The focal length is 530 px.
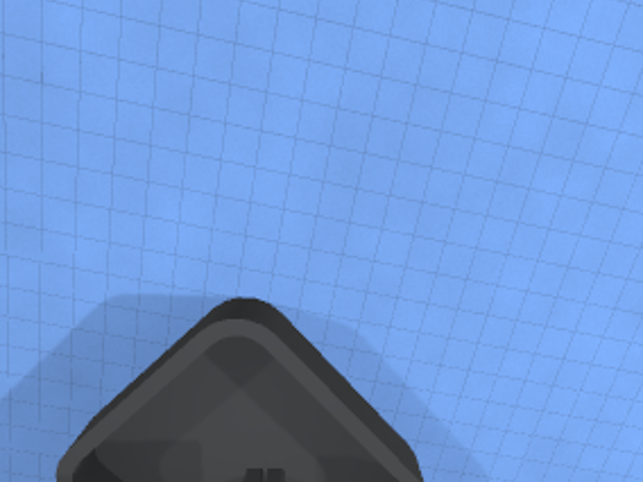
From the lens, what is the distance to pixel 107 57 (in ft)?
0.521

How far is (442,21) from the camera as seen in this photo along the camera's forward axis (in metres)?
0.158

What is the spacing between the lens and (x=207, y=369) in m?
0.171

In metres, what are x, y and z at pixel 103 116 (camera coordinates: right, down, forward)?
(-0.061, -0.032, 0.161)

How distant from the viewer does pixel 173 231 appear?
16.7cm

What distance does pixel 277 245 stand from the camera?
168 mm

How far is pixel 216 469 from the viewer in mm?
178

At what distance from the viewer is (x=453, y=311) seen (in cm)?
17.2

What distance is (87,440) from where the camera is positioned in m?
0.155

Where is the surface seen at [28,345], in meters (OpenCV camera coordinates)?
(-0.096, 0.036, 0.172)
